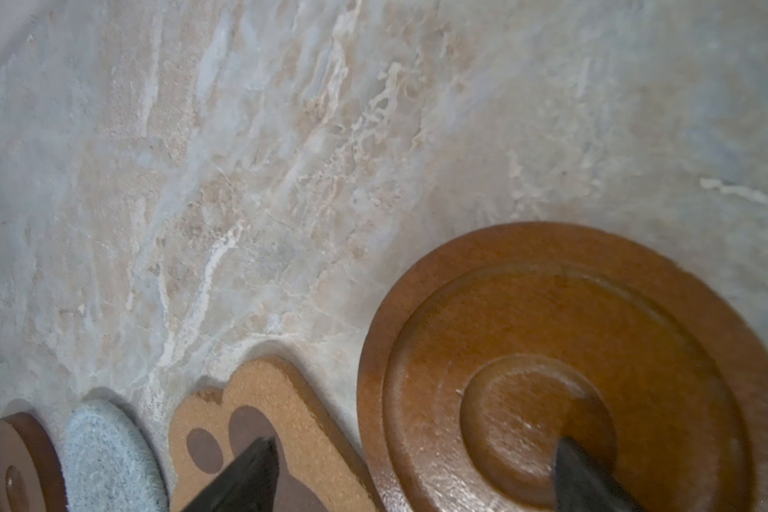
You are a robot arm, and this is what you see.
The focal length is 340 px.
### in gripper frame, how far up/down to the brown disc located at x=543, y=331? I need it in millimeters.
30 mm up

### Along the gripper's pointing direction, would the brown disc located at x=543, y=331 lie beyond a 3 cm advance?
nope

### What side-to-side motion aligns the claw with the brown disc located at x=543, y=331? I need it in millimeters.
39 mm right

